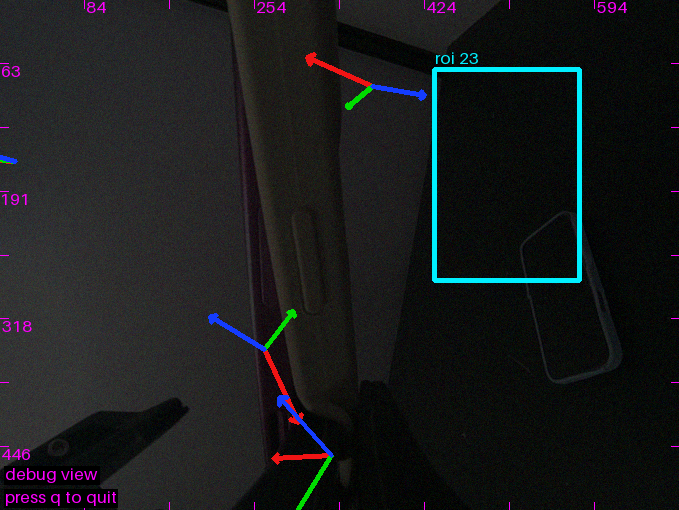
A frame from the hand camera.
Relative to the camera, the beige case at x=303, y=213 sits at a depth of 2.3 in.
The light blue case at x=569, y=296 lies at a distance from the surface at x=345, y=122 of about 20.3 in.
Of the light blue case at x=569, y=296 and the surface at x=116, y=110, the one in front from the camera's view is the light blue case at x=569, y=296.
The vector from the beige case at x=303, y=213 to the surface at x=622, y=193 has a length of 15.3 in.
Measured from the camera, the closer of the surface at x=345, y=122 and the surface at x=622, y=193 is the surface at x=622, y=193.
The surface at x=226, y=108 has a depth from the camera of 28.5 in.
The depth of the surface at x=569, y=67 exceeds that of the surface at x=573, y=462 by 3.5 in.
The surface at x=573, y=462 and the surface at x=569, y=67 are 15.3 in apart.
